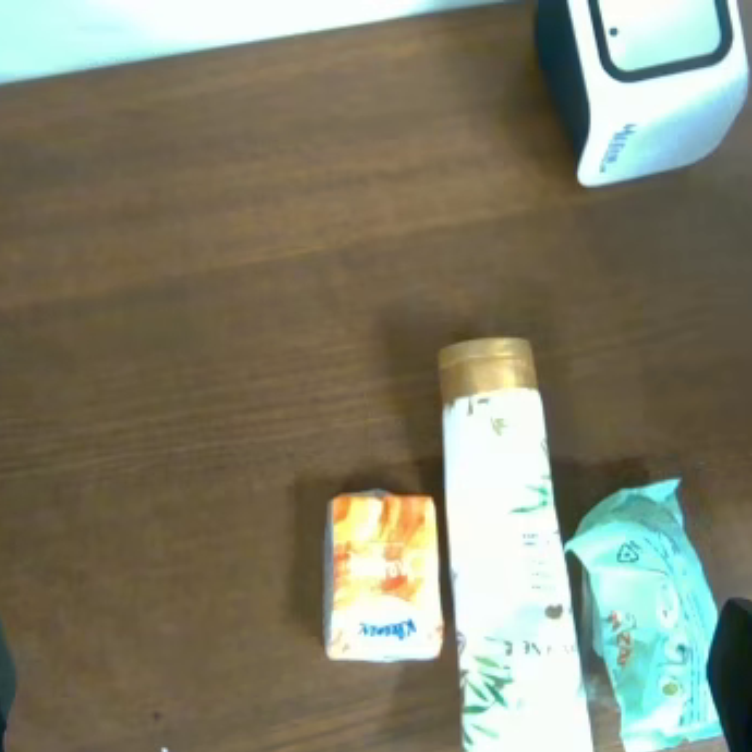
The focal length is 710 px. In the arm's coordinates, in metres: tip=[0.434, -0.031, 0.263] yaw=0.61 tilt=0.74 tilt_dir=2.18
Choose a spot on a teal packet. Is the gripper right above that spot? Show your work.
Teal packet: pixel (648, 620)
Where the gripper would land: (364, 616)
Error right in the picture ~ 0.126 m
Error up in the picture ~ -0.001 m
Picture right, in the arm's axes = (cos(yaw), sin(yaw)) = (cos(0.61), sin(0.61)) = (0.820, 0.573)
Picture up, in the arm's axes = (-sin(yaw), cos(yaw)) = (-0.573, 0.820)
Move = error right * picture right + error up * picture up = 0.126 * (0.820, 0.573) + (-0.001) * (-0.573, 0.820) = (0.104, 0.071) m
New position = tip + move = (0.434, -0.031) + (0.104, 0.071) = (0.538, 0.040) m
Length of the move = sqrt(0.104**2 + 0.071**2) = 0.126 m
Lined up (within 0.02 m)? 0.126 >= 0.02, so no
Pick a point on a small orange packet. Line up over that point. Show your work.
Small orange packet: pixel (386, 624)
Where the gripper would land: (364, 616)
Error right in the picture ~ 0.011 m
Error up in the picture ~ -0.004 m
Picture right, in the arm's axes = (cos(yaw), sin(yaw)) = (cos(0.61), sin(0.61)) = (0.820, 0.573)
Picture up, in the arm's axes = (-sin(yaw), cos(yaw)) = (-0.573, 0.820)
Move = error right * picture right + error up * picture up = 0.011 * (0.820, 0.573) + (-0.004) * (-0.573, 0.820) = (0.011, 0.003) m
New position = tip + move = (0.434, -0.031) + (0.011, 0.003) = (0.445, -0.028) m
Length of the move = sqrt(0.011**2 + 0.003**2) = 0.011 m
Lined up to begin with (within 0.02 m)? 0.011 < 0.02, so yes
